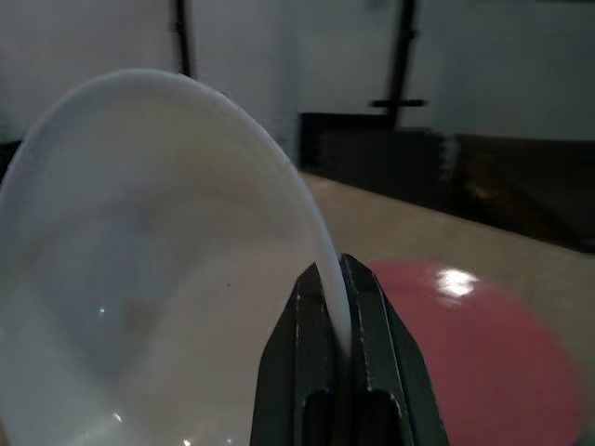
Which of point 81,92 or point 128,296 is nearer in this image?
point 81,92

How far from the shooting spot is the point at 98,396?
0.448ft

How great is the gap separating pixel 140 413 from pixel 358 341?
10.4 cm

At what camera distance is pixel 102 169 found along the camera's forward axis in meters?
0.122

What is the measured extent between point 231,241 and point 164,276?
0.116 feet

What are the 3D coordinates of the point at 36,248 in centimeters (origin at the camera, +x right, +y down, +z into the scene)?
(-9.3, 0.9, 13.0)

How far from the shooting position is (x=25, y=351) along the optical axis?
13.1 cm

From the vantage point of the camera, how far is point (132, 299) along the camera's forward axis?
14.1cm

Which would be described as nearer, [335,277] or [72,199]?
[335,277]

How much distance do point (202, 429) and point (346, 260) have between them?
3.24 inches

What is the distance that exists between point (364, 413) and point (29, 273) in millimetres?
127

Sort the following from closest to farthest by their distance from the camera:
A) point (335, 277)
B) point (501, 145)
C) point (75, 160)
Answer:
point (335, 277) < point (75, 160) < point (501, 145)

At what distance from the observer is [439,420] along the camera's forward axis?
6.1 cm

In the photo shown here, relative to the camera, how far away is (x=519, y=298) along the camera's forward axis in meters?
0.362

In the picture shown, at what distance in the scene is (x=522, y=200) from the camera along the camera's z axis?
803 millimetres

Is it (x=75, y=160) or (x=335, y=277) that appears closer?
(x=335, y=277)

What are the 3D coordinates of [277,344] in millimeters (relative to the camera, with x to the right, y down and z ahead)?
(-5, 23, 72)

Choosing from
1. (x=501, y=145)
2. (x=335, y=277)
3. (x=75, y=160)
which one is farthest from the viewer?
(x=501, y=145)

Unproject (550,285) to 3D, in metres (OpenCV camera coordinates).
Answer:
(0.250, 0.065, 0.383)

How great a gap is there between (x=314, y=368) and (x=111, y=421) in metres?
0.109

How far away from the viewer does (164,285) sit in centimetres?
13.8

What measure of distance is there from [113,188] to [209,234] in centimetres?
3.6

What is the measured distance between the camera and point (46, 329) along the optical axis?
0.443 ft
